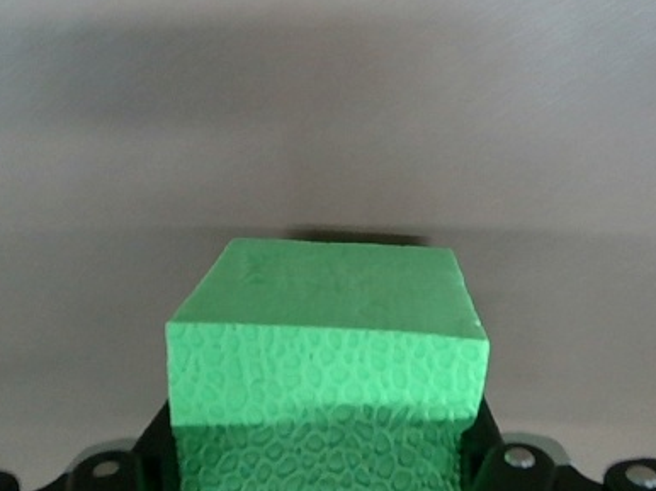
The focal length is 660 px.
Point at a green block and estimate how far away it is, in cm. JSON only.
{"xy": [328, 359], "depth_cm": 12.0}
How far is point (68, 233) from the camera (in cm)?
19.7
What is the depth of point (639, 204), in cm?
19.1
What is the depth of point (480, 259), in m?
0.20
